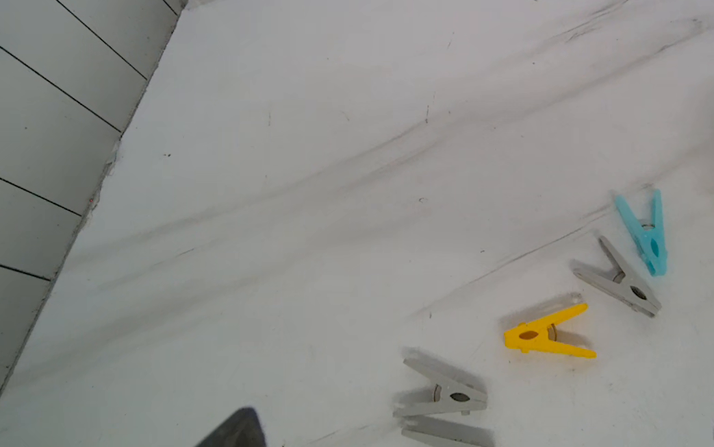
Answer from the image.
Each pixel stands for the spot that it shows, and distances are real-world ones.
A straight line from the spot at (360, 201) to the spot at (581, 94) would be 18.9 centimetres long.
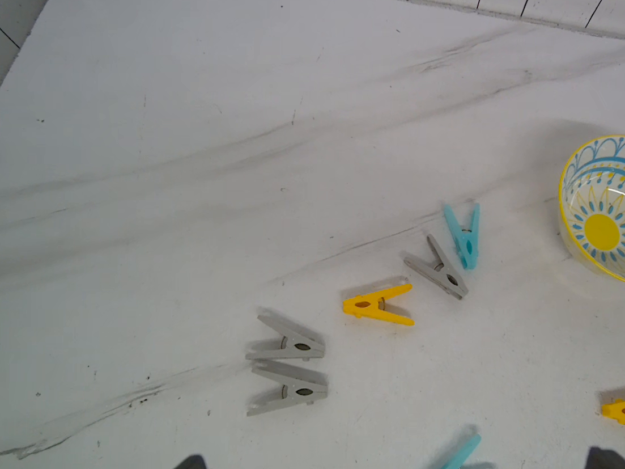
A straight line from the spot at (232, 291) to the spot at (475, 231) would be 20.3 centimetres long.
